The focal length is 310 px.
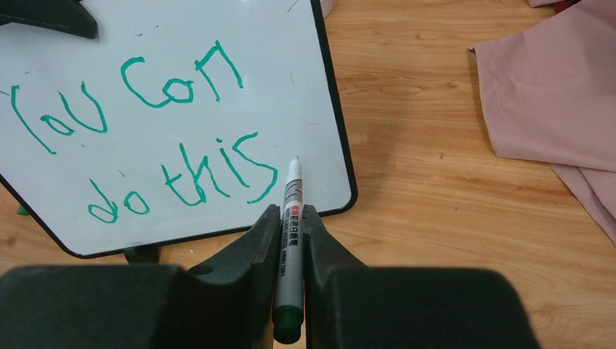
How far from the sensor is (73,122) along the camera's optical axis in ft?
0.78

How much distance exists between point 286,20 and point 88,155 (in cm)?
19.4

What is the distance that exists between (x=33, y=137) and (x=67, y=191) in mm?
53

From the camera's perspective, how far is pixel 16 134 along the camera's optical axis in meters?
0.25

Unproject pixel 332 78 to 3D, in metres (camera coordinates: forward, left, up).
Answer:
(0.214, -0.018, 0.065)

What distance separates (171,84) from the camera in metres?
0.22

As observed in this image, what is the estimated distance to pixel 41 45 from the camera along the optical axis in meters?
0.21

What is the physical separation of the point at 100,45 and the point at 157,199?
0.424 ft

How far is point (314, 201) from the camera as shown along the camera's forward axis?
271 millimetres

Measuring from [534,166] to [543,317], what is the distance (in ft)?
0.42

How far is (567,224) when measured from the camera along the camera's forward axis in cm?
25.6

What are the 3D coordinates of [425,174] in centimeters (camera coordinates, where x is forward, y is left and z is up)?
(30.1, -11.6, -0.2)

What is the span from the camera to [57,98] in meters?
0.23

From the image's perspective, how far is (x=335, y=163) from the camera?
25.0 cm

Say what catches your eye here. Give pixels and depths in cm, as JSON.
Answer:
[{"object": "grey marker", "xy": [288, 241], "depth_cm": 12.0}]

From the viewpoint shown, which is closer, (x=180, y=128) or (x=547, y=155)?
(x=180, y=128)

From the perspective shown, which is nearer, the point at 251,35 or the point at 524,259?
the point at 251,35
